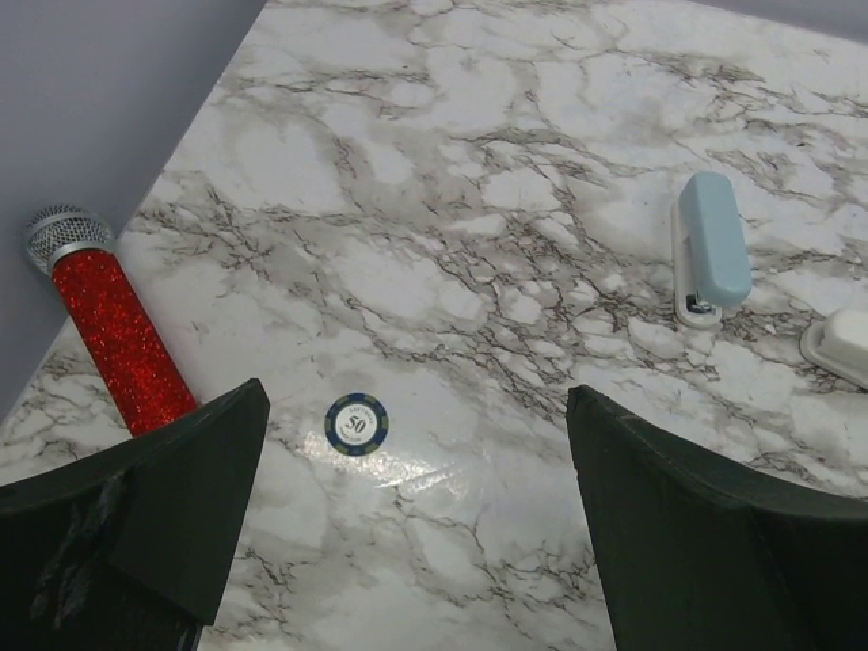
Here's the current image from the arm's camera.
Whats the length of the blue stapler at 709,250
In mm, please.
105
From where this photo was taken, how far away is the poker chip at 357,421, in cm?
33.7
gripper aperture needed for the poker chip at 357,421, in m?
0.040
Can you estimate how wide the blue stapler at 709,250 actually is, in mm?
50
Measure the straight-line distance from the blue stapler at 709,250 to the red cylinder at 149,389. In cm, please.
35.3
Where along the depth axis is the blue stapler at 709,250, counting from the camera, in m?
0.335
